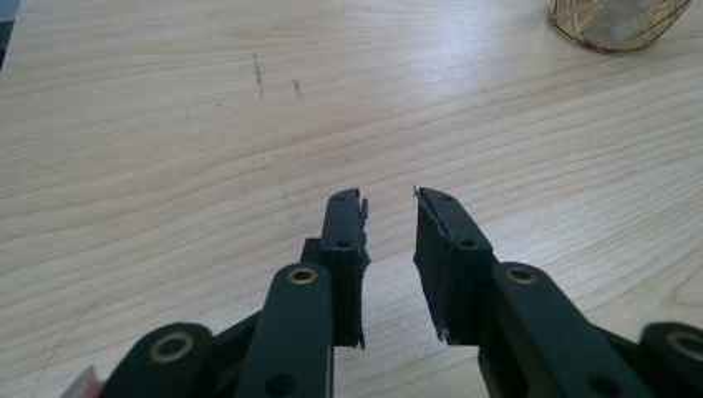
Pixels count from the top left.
Q: Find the depth of the spot at pixel column 156, row 68.
Options: 218 millimeters | 421 millimeters
A: 218 millimeters
Q: Give the depth of the spot at pixel column 131, row 58 relative to the camera.
Options: 224 millimeters | 387 millimeters
A: 224 millimeters
Q: Could you tell me how far apart the spot at pixel column 294, row 118 and the spot at pixel column 680, row 115 really are?
Options: 339 millimeters | 867 millimeters | 212 millimeters | 542 millimeters
A: 212 millimeters
Q: Looking at this photo, is the spot at pixel column 294, row 118 or the spot at pixel column 410, row 325 farther from where the picture was taken?
Options: the spot at pixel column 294, row 118 | the spot at pixel column 410, row 325
A: the spot at pixel column 294, row 118
